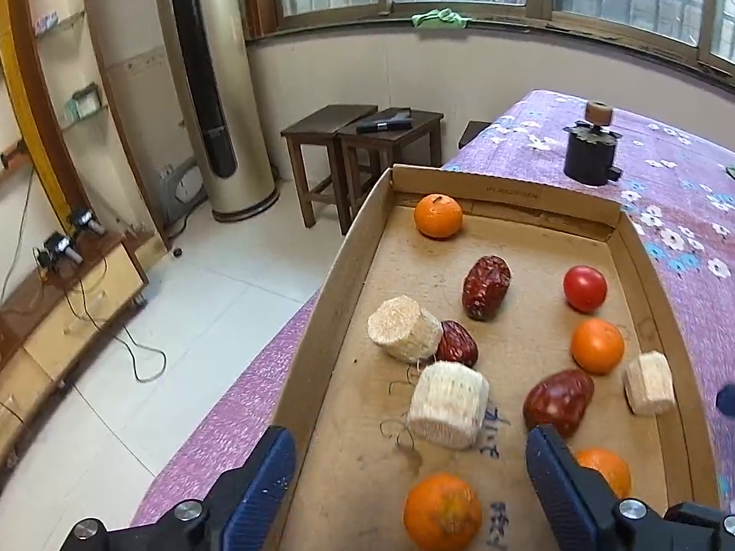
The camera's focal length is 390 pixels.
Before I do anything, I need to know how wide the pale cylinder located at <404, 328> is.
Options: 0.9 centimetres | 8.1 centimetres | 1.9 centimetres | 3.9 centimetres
3.9 centimetres
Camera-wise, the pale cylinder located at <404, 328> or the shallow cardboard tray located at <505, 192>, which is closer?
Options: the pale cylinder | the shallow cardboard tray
the pale cylinder
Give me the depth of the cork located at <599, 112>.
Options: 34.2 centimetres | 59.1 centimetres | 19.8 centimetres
34.2 centimetres
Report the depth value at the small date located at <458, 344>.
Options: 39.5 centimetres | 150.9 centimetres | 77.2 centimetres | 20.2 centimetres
20.2 centimetres
